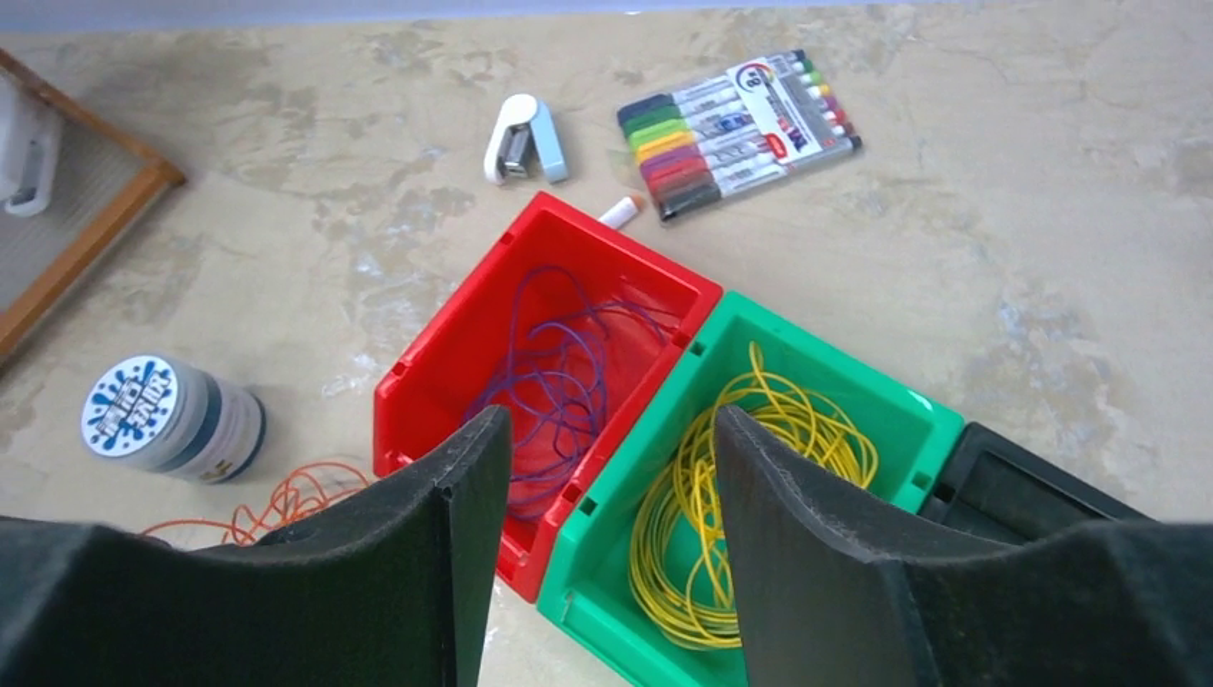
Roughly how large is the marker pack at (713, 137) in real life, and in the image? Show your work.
Actual size ≈ 14.3 cm
Opposite edges: (638, 165), (832, 96)
Size in the image = √((832 − 638)² + (165 − 96)²) = 206 px
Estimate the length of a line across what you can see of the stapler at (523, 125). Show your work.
Actual size ≈ 5.8 cm
Opposite edges: (523, 95), (525, 176)
Size in the image = √((525 − 523)² + (176 − 95)²) = 81 px
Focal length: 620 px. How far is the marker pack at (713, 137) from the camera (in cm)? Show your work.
Depth = focal length × actual size / size in the image = 620 × 14.3 / 206 = 43.0 cm
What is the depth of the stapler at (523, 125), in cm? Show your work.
Depth = focal length × actual size / size in the image = 620 × 5.8 / 81 = 44.4 cm
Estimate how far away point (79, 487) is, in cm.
40.8
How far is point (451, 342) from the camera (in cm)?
33.1
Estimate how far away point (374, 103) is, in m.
0.497
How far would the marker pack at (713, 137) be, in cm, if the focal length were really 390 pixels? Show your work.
Depth = focal length × actual size / size in the image = 390 × 14.3 / 206 = 27.1 cm
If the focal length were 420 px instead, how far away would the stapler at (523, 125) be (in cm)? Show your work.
Depth = focal length × actual size / size in the image = 420 × 5.8 / 81 = 30.1 cm
